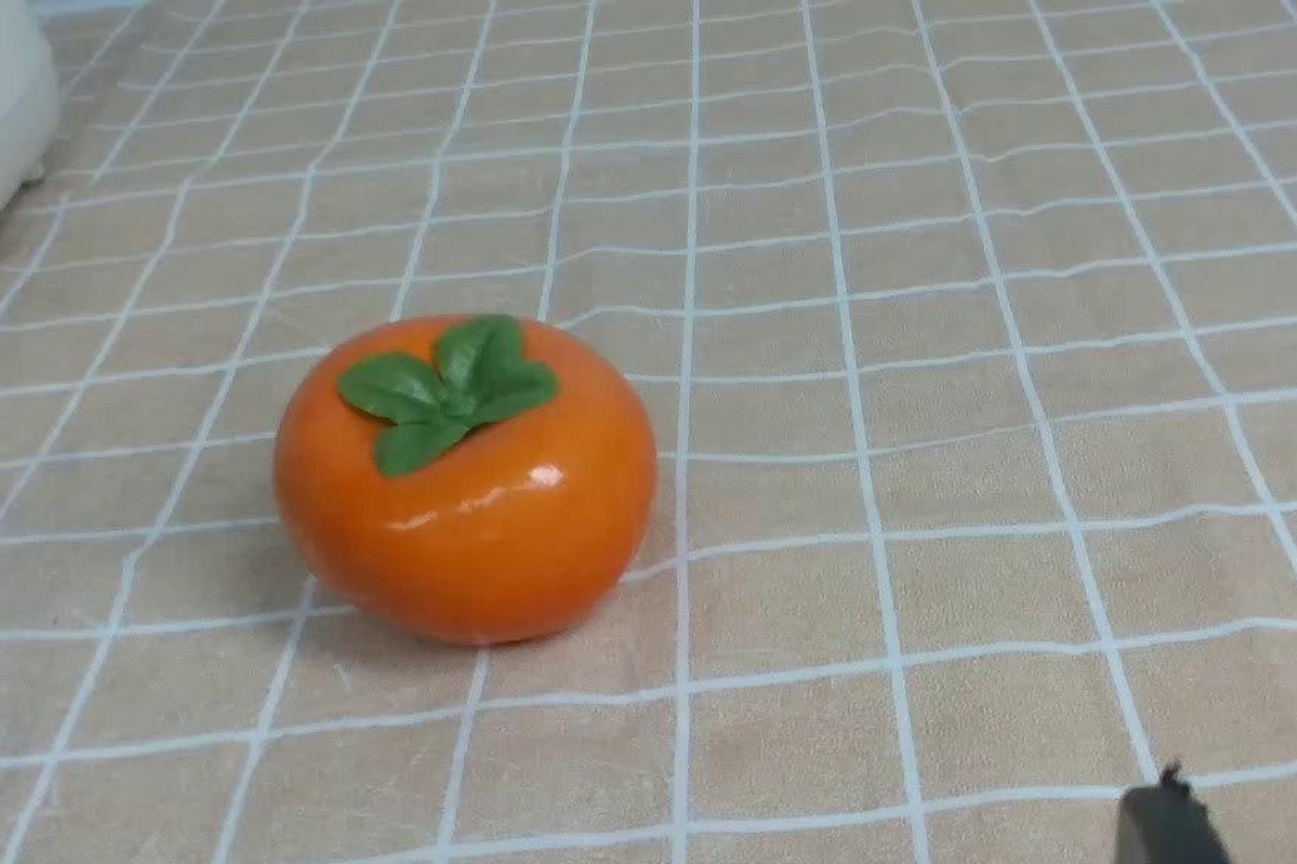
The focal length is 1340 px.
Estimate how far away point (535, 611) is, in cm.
29.9
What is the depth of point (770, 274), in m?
0.428
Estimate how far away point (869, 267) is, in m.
0.424
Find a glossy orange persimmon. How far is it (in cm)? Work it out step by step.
Position in the image: (478, 546)
Edge pixels: (274, 480), (654, 480)
Size in the image = 654 − 274 = 380 px
Physical size ≈ 8.3 cm
Depth = focal length × physical size ÷ size in the image = 1340 × 8.3 ÷ 380 = 29.3 cm
